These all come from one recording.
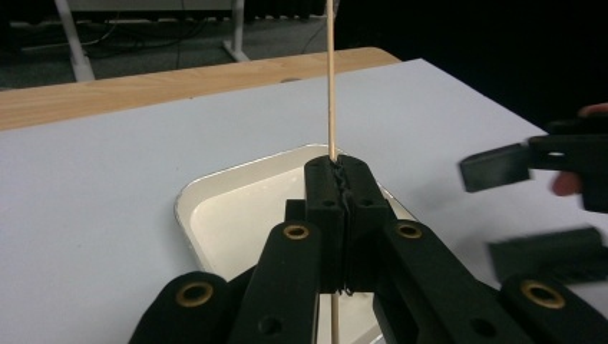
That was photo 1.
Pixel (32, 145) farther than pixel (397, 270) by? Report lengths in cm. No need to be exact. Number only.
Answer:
18
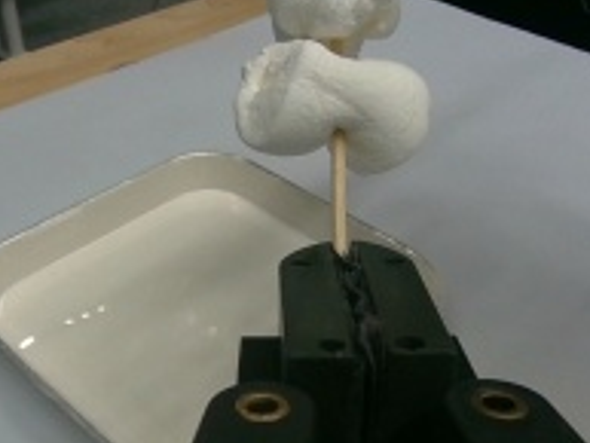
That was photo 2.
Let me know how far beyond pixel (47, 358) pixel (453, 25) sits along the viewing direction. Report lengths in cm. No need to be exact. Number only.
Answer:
30
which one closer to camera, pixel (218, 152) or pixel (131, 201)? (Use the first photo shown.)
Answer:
pixel (131, 201)
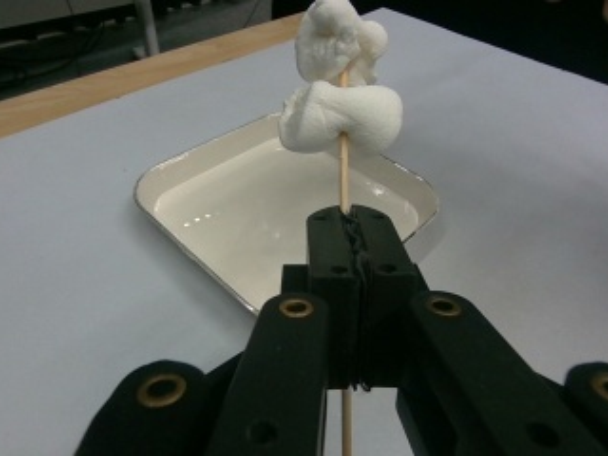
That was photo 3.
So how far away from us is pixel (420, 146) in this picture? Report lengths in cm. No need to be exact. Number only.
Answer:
34
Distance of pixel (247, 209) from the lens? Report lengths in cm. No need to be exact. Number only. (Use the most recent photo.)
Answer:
27
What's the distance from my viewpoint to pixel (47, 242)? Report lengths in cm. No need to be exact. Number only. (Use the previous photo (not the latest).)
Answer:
28
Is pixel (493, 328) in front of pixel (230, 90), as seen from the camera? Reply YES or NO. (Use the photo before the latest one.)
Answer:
YES
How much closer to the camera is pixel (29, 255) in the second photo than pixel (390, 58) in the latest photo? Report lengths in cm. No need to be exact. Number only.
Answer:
18
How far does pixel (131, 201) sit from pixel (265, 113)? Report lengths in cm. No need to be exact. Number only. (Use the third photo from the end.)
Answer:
16
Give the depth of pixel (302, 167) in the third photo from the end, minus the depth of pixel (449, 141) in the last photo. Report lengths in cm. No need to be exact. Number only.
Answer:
-7
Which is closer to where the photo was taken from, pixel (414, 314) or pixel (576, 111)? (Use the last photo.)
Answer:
pixel (414, 314)
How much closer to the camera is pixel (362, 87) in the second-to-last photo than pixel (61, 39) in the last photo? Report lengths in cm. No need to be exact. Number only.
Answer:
179
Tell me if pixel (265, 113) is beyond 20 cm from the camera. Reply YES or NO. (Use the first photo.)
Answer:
YES
